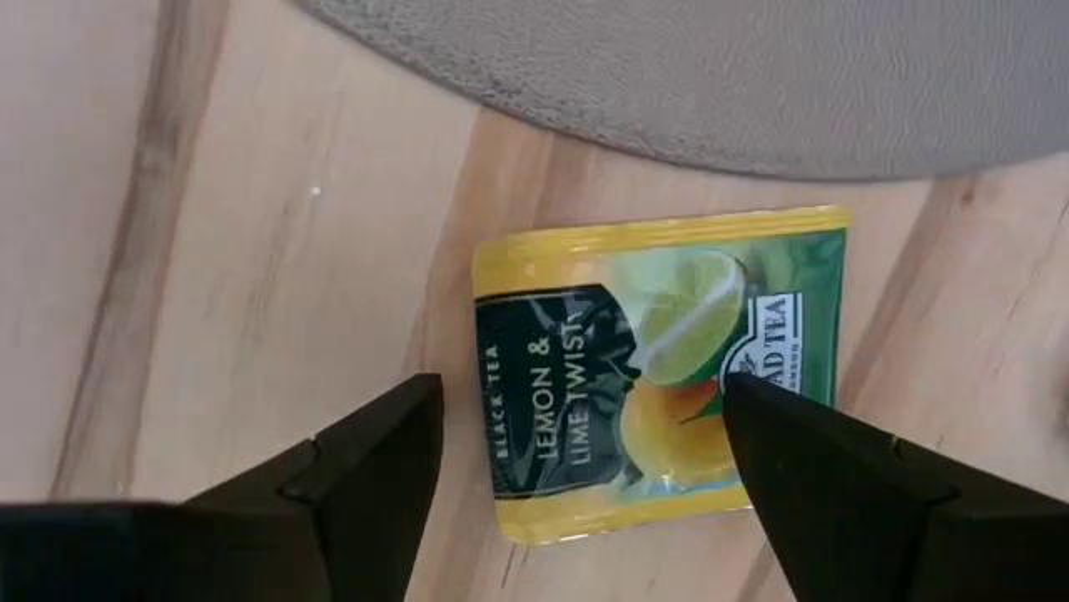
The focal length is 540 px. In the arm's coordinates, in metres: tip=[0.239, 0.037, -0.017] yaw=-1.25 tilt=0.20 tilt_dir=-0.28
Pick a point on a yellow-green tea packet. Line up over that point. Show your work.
Yellow-green tea packet: at (650, 368)
Where the gripper would land: (588, 400)
Offset right in the image ≈ 0.010 m
Offset up in the image ≈ 0.008 m
Image right, in the arm's axes = (cos(yaw), sin(yaw)) = (cos(-1.25), sin(-1.25)) = (0.315, -0.949)
Image up, in the arm's axes = (-sin(yaw), cos(yaw)) = (0.949, 0.315)
Move = offset right × image right + offset up × image up = 0.010 × (0.315, -0.949) + 0.008 × (0.949, 0.315) = (0.011, -0.007) m
Goal = tip + move = (0.239, 0.037) + (0.011, -0.007) = (0.250, 0.030) m
Length of the move = √(0.011² + (-0.007)²) = 0.013 m
Already lined up (within 0.02 m)? 0.013 < 0.02, so yes
